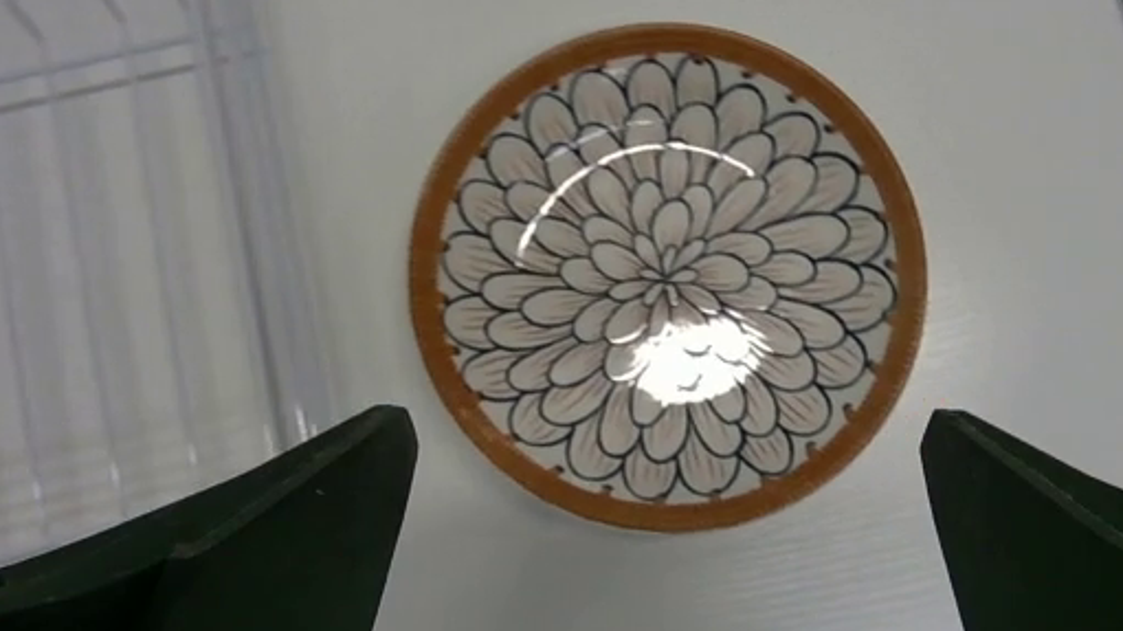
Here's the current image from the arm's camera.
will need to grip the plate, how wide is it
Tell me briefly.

I'd say 20.3 cm.

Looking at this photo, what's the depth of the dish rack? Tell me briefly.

35.6 cm or so.

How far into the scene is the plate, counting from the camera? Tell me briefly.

That's 36.7 cm.

